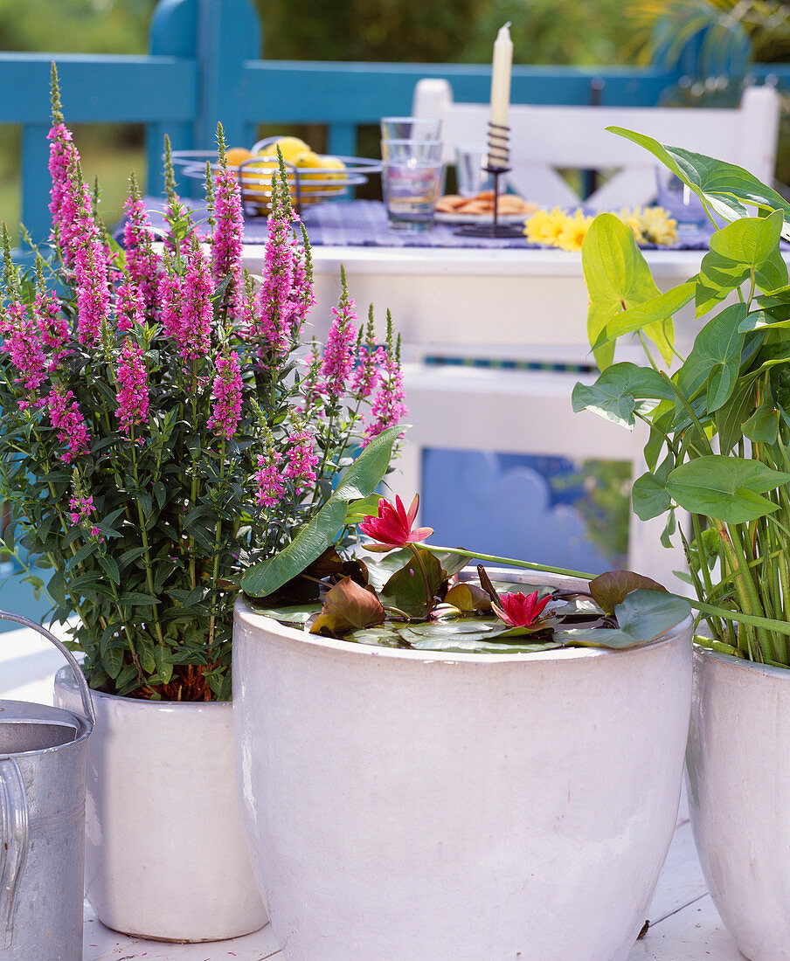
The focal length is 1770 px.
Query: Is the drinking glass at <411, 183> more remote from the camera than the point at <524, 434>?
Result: no
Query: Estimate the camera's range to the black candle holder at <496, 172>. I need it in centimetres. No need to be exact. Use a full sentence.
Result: The black candle holder at <496, 172> is at a depth of 236 cm.
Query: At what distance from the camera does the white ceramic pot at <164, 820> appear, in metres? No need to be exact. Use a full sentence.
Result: The depth of the white ceramic pot at <164, 820> is 1.76 m.
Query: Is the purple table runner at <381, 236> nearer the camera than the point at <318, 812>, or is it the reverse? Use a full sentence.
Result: For the purple table runner at <381, 236> versus the point at <318, 812>, closer to the camera is the point at <318, 812>.
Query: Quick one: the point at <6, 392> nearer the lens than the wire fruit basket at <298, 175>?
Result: yes
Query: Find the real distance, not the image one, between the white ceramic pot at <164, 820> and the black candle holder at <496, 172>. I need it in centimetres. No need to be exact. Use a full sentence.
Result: The real-world distance between the white ceramic pot at <164, 820> and the black candle holder at <496, 172> is approximately 103 cm.
